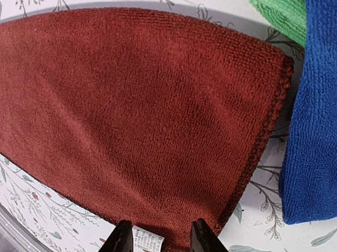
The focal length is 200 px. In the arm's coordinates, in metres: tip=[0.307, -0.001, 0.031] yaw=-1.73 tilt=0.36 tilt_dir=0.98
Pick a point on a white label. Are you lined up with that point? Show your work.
White label: at (147, 240)
Spot straight below the gripper: (171, 205)
Offset right in the picture ~ -0.014 m
Offset up in the picture ~ -0.031 m
Picture right, in the arm's axes = (cos(yaw), sin(yaw)) = (cos(-1.73), sin(-1.73)) = (-0.159, -0.987)
Picture up, in the arm's axes = (-sin(yaw), cos(yaw)) = (0.987, -0.159)
Move = offset right * picture right + offset up * picture up = -0.014 * (-0.159, -0.987) + (-0.031) * (0.987, -0.159) = (-0.028, 0.019) m
Target = tip + move = (0.307, -0.001) + (-0.028, 0.019) = (0.279, 0.018) m
Length of the move = sqrt((-0.028)**2 + 0.019**2) = 0.034 m
Lined up (within 0.02 m)? 0.034 >= 0.02, so no
